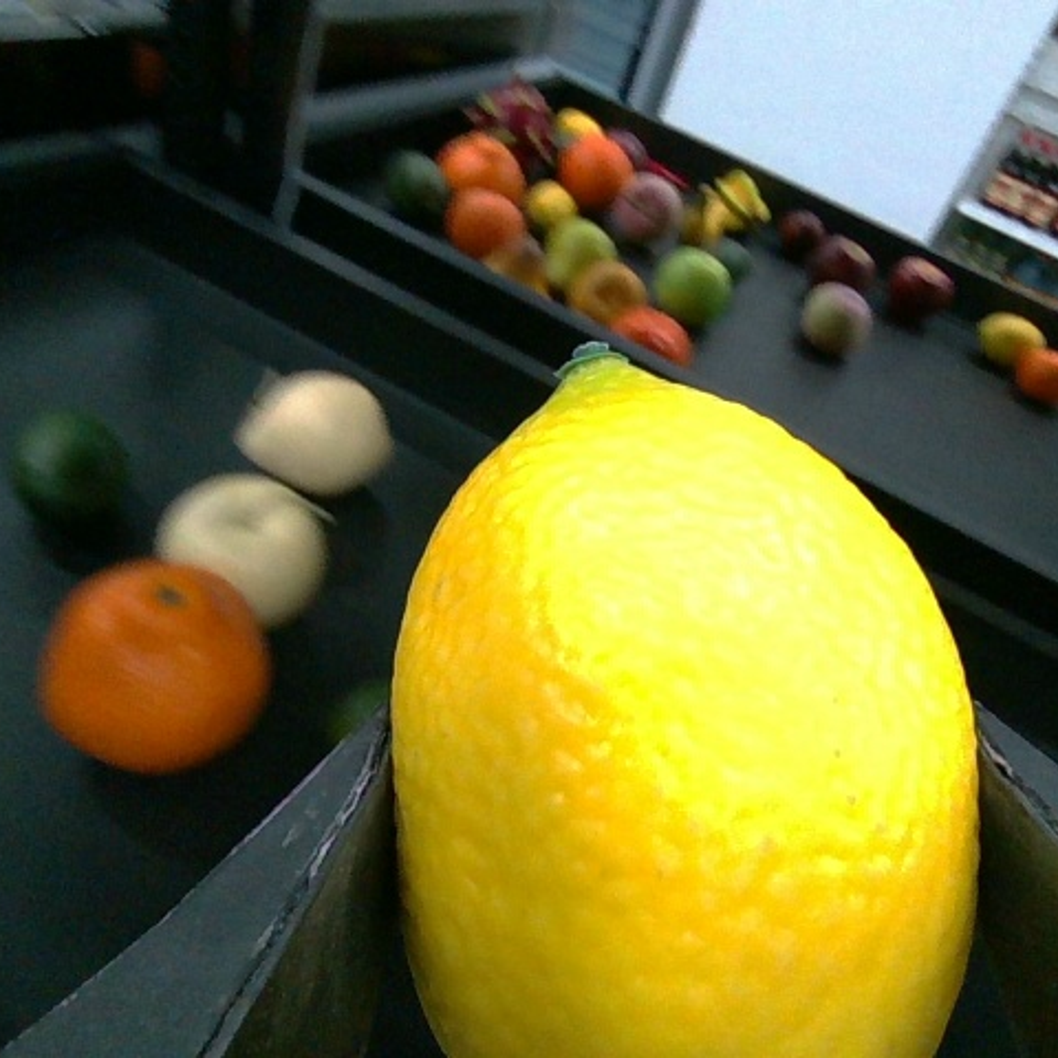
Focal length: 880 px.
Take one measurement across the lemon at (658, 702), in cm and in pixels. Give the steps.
Actual size ≈ 5.6 cm
Edge pixels: (393, 702), (970, 702)
Apparent size = 970 - 393 = 577 px
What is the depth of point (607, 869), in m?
0.07
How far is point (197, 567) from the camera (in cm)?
44.6
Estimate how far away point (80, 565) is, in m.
0.49
